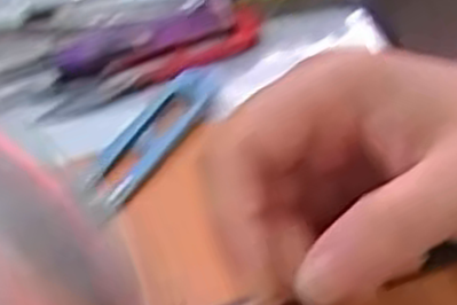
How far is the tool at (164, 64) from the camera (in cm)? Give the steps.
Edges: (45, 119), (252, 8)
Physical size parallel to the image plane ≈ 9.9 cm
Apparent size = √((252 - 45)² + (119 - 8)²) = 235 px
Focal length ≈ 910 px
Distance = focal length · physical size / apparent size = 910 · 9.9 / 235 = 38.3 cm
